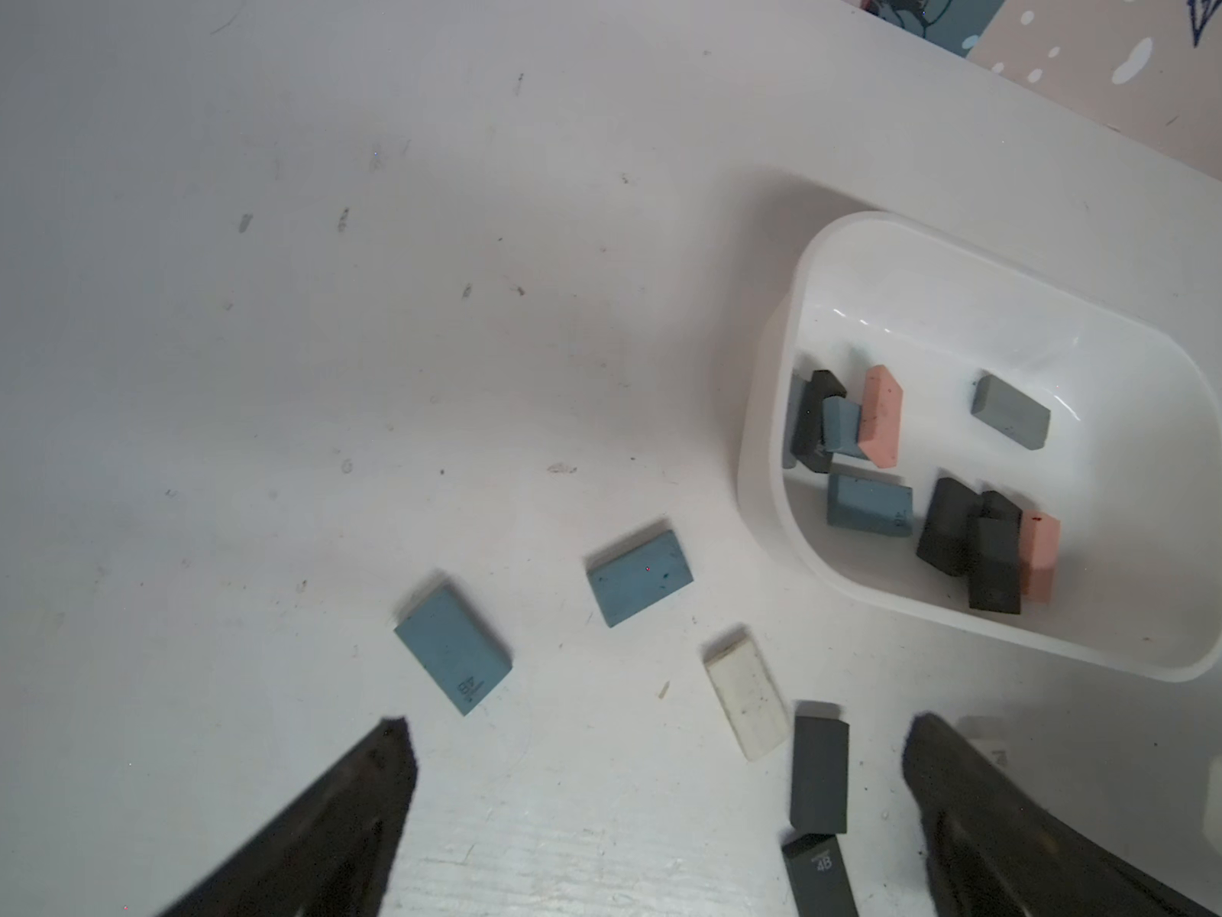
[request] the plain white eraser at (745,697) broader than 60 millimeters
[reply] no
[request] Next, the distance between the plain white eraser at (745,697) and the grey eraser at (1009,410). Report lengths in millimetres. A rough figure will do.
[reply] The direct distance between the plain white eraser at (745,697) and the grey eraser at (1009,410) works out to 218 millimeters.
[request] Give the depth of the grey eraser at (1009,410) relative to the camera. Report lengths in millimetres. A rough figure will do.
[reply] Seen from the camera, the grey eraser at (1009,410) lies at a depth of 299 millimeters.
